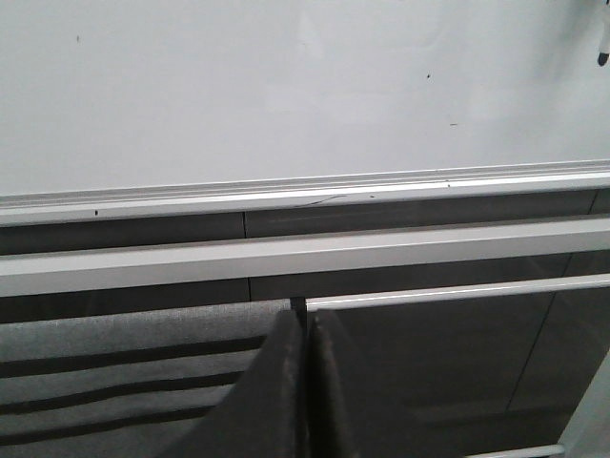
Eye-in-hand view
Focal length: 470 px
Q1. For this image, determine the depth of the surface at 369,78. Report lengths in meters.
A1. Around 0.252 m

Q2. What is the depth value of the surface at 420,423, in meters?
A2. Around 0.071 m

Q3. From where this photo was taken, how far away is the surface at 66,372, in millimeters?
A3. Around 346 mm

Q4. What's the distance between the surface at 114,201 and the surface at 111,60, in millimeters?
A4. Around 84 mm

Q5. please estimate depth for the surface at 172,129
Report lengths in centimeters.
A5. Around 25.6 cm

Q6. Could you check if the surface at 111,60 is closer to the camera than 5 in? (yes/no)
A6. No

